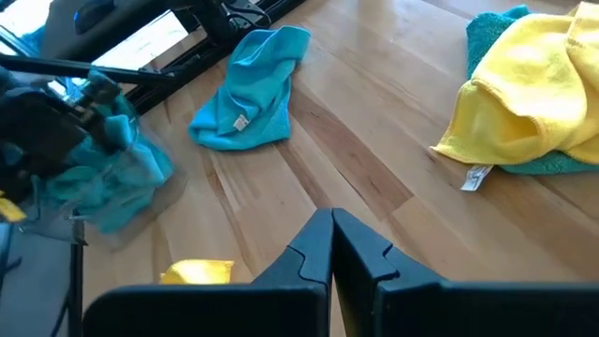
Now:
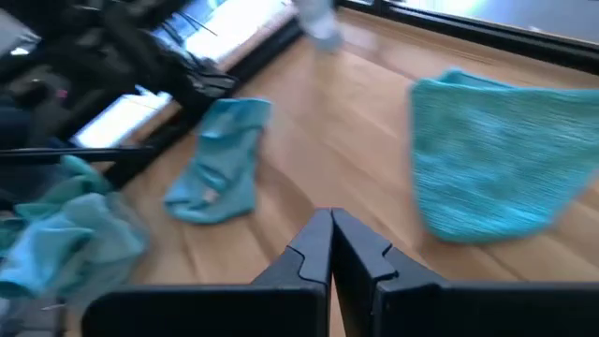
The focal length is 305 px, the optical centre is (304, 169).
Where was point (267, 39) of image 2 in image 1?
out of view
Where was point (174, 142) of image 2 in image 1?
[199, 73]
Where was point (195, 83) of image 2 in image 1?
[228, 13]
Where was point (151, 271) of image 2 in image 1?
[176, 195]
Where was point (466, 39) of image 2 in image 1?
out of view
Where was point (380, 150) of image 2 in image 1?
[430, 86]
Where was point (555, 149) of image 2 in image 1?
out of view
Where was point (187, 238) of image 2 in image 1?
[215, 163]
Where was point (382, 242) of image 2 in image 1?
on the gripper
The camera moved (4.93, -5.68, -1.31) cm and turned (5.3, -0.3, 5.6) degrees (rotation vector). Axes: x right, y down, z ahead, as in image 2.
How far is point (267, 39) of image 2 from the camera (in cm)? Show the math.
In image 1: out of view, so can't triangulate
Depth by eye ≈ 66.0 cm
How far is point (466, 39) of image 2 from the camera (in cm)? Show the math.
In image 1: out of view, so can't triangulate
Depth by eye ≈ 43.4 cm
